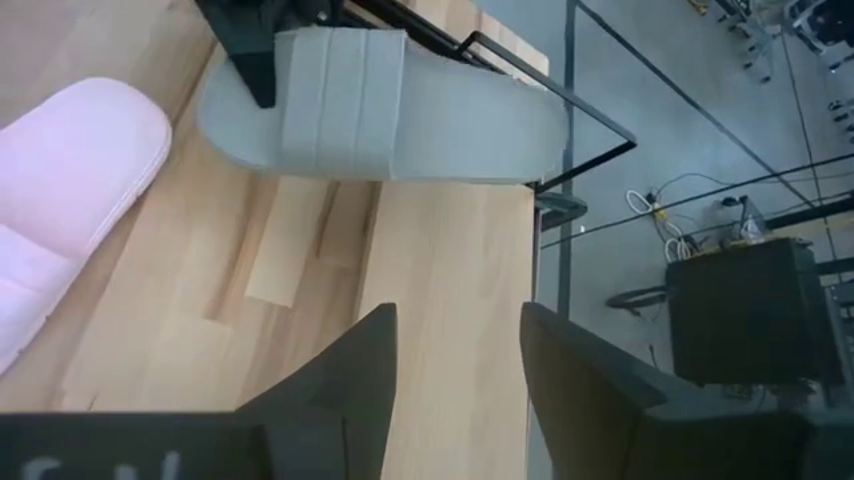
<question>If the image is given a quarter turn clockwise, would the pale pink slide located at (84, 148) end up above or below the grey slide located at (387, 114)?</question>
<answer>above</answer>
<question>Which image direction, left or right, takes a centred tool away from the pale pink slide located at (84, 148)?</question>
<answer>right</answer>
